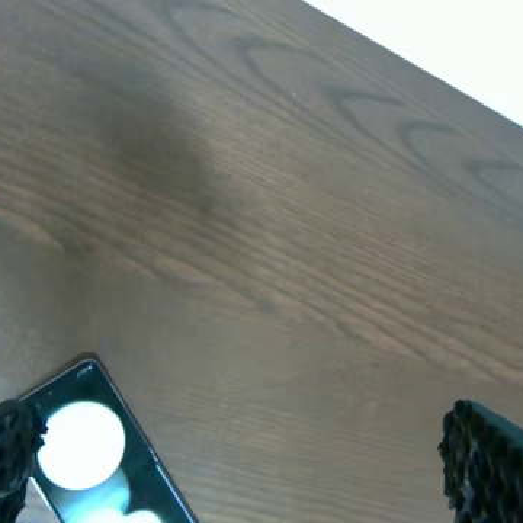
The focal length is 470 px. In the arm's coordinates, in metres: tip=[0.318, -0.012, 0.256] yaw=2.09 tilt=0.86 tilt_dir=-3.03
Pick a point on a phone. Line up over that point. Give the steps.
Phone: pixel (138, 496)
Going straight down, the gripper lands at: (80, 415)
Offset right in the image: about 0.045 m
Offset up in the image: about -0.052 m
Image right, in the arm's axes = (cos(yaw), sin(yaw)) = (cos(2.09), sin(2.09)) = (-0.496, 0.868)
Image up, in the arm's axes = (-sin(yaw), cos(yaw)) = (-0.868, -0.496)
Move = offset right * image right + offset up * image up = 0.045 * (-0.496, 0.868) + (-0.052) * (-0.868, -0.496) = (0.023, 0.065) m
New position = tip + move = (0.318, -0.012) + (0.023, 0.065) = (0.341, 0.053) m
Length of the move = sqrt(0.023^2 + 0.065^2) = 0.069 m
Lined up already (within 0.02 m)? 0.069 >= 0.02, so no
